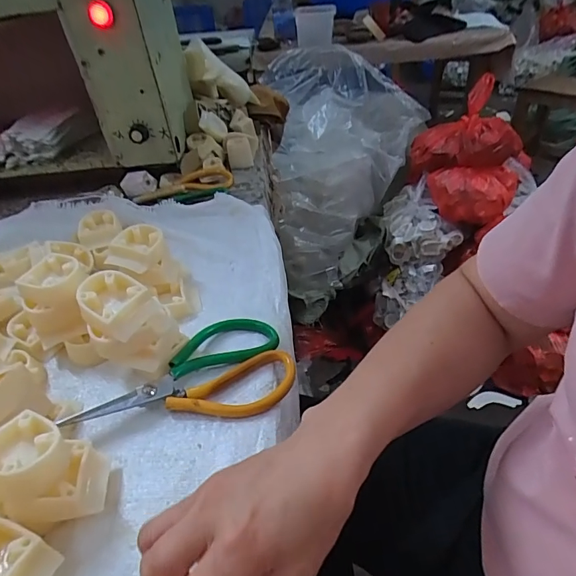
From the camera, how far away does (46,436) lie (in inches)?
10.96

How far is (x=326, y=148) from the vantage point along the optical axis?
3.729 feet

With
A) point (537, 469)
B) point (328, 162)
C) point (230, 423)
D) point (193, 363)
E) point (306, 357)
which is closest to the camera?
point (537, 469)

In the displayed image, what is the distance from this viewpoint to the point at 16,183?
0.699 meters

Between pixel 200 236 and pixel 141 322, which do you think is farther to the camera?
pixel 200 236

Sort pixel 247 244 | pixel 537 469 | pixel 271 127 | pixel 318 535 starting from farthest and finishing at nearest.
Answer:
pixel 271 127 > pixel 247 244 > pixel 537 469 > pixel 318 535

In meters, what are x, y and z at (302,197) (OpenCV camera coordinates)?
(0.037, -0.232, 1.111)

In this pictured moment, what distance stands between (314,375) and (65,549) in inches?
40.05

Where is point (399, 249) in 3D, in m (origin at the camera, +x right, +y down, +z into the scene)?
(0.315, -0.109, 1.220)

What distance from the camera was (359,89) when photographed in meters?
1.242

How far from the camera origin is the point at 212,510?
0.714 ft

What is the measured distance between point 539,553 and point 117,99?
2.238ft

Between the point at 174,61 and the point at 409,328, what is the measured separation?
603 mm

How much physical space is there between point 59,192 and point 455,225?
965mm

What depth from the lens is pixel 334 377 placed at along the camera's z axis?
1.250m

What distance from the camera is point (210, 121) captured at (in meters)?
0.723

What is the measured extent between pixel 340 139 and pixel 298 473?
1.077 m

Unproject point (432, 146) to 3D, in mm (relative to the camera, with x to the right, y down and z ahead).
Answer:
(406, -397, 1218)

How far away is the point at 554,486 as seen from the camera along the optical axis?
25.5cm

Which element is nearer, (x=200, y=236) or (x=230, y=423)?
(x=230, y=423)

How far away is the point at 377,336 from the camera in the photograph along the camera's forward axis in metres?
1.306

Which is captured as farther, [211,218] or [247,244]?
[211,218]

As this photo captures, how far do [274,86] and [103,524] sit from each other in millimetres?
1182
